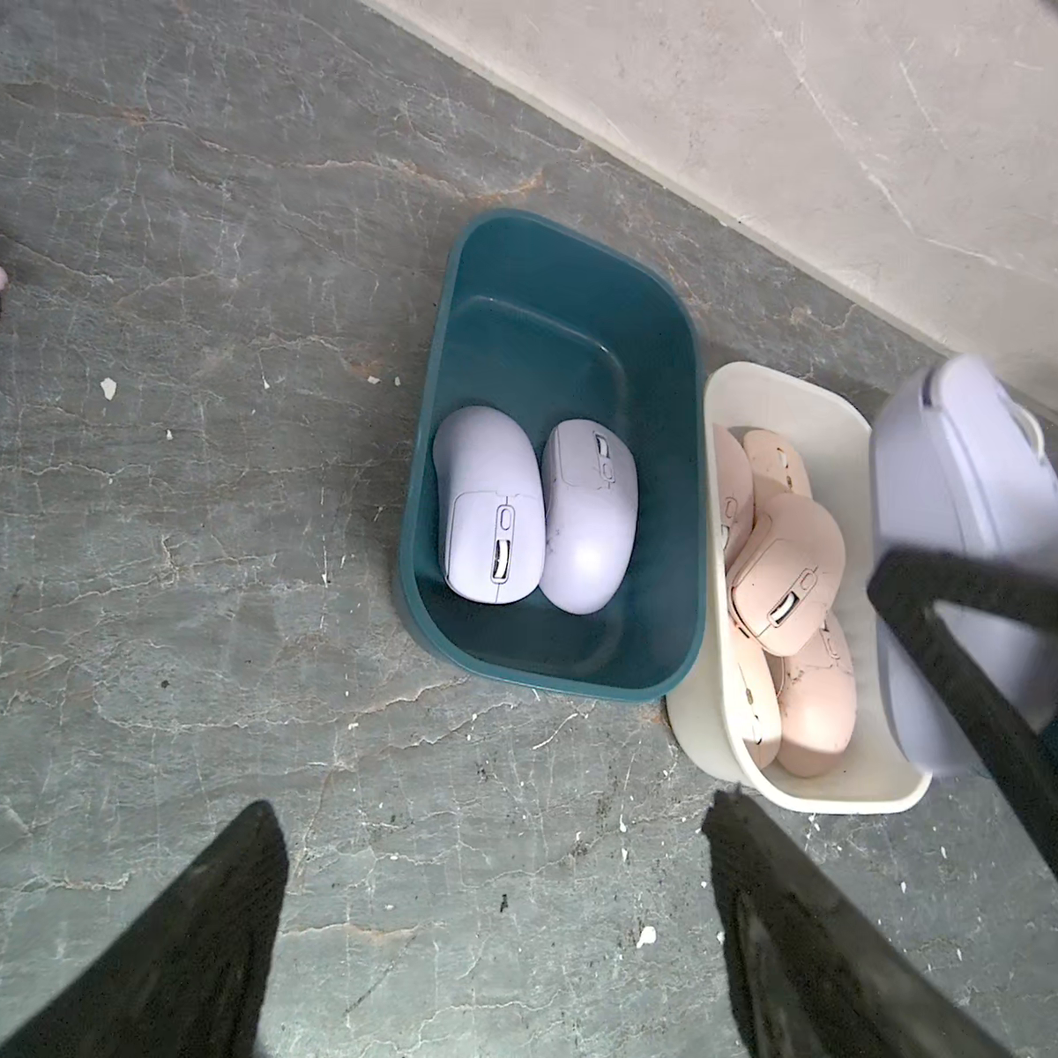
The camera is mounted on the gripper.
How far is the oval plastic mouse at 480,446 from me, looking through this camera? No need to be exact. 32 cm
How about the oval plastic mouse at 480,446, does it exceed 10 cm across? nope
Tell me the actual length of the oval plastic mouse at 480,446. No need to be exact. 11 cm
